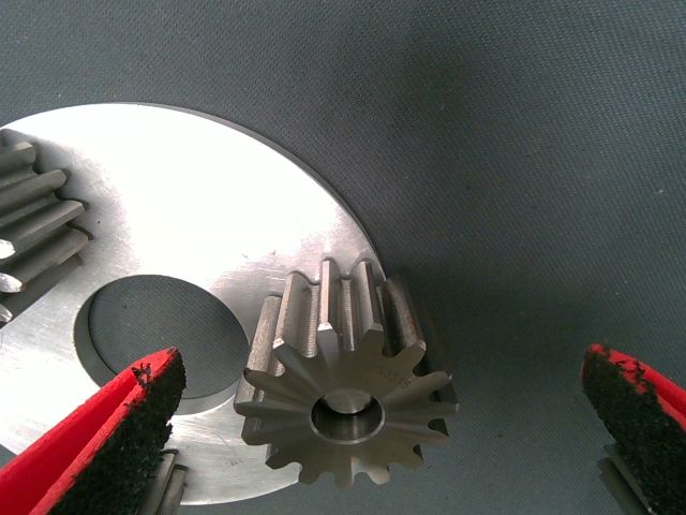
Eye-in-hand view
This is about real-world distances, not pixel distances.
Distance, the spot at pixel (379, 402) to the spot at pixel (565, 244)? Tell me briefly. Roughly 7.5 cm in a straight line.
How far back from the lens is the spot at pixel (208, 275)? Tell me briefly. 11.0 cm, roughly.
Give me the direct distance from the spot at pixel (304, 48) to the spot at pixel (505, 378). Tell me briefly. About 12.0 cm.
Estimate the distance between the camera and the spot at pixel (379, 402). Tell me briefly. Its depth is about 8.9 cm.
How distant is the spot at pixel (310, 92) from the spot at pixel (208, 275)? Tell me briefly. Approximately 5.4 cm.
What's the camera's distance to the spot at pixel (310, 92)? Tell me briefly. The spot at pixel (310, 92) sits about 10.0 cm away.
What is the depth value of the spot at pixel (505, 378)? Tell me briefly. It's about 14.1 cm away.
Compare the depth of the spot at pixel (304, 48) and the spot at pixel (565, 244). Which is farther? Tell me briefly. The spot at pixel (565, 244) is the more distant one.
